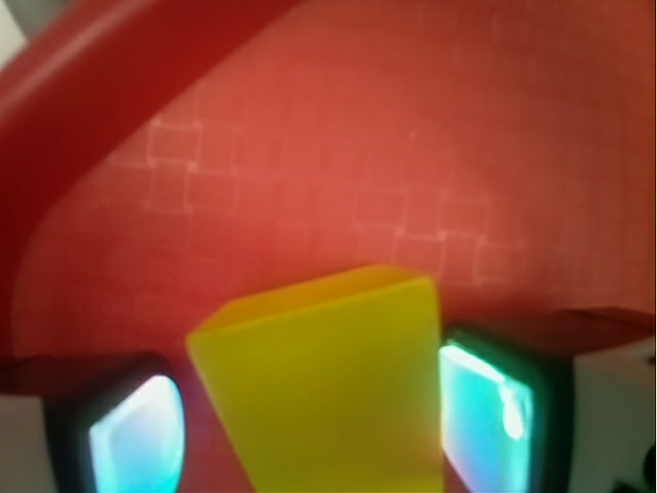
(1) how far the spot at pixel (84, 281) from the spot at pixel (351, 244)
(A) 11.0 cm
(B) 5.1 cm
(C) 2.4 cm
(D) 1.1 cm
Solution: B
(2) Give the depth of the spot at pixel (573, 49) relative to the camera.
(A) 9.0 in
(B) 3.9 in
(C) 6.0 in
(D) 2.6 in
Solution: D
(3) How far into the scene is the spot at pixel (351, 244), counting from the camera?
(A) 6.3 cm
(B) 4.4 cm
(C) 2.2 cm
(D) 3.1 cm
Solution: A
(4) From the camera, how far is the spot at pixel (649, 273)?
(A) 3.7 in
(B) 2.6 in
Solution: B
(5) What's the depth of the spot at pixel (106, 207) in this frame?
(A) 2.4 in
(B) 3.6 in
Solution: A
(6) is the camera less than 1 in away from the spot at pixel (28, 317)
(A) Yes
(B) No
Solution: B
